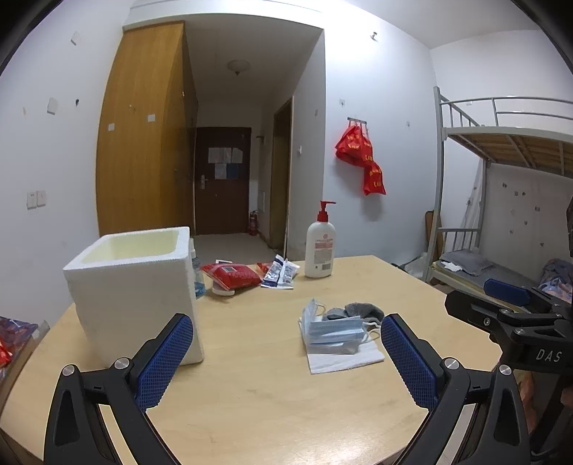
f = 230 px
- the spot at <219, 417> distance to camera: 17.8 cm
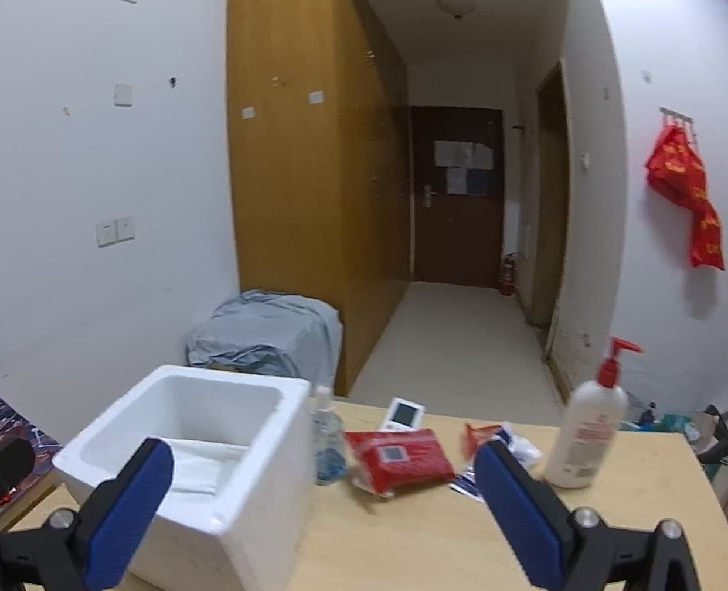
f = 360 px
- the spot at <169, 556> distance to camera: 17.7 cm
